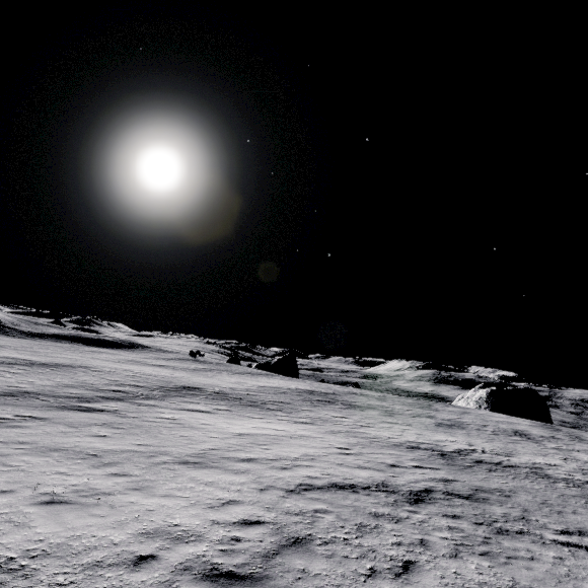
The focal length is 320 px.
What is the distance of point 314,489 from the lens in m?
9.48

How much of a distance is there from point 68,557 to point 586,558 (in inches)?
434

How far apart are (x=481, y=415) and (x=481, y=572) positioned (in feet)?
146

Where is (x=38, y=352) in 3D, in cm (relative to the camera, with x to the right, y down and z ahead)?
(-3241, 766, 4115)

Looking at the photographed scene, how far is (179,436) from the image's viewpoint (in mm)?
13502

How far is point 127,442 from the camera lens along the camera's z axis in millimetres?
11680

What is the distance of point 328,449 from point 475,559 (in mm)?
8366

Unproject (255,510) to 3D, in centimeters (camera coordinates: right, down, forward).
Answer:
(-89, 515, 754)

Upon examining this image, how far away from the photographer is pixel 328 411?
1121 inches

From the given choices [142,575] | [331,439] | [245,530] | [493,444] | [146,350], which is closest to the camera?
[142,575]

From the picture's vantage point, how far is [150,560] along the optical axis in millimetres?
5205

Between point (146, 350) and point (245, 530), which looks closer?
point (245, 530)

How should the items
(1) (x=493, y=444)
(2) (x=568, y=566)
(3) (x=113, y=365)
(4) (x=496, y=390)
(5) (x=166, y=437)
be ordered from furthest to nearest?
(4) (x=496, y=390) → (3) (x=113, y=365) → (1) (x=493, y=444) → (5) (x=166, y=437) → (2) (x=568, y=566)

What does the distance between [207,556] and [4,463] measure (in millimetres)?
6694

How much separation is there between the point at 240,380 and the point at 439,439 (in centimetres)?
2788

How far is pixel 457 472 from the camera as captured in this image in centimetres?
1381

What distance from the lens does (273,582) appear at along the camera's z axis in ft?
16.6

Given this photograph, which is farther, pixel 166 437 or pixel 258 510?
pixel 166 437

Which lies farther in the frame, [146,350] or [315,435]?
[146,350]

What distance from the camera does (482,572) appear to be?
20.5 ft

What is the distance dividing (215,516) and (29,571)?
10.7 ft

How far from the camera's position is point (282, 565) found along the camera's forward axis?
18.2ft

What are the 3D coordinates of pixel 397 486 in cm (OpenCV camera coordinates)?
(354, 660, 1086)
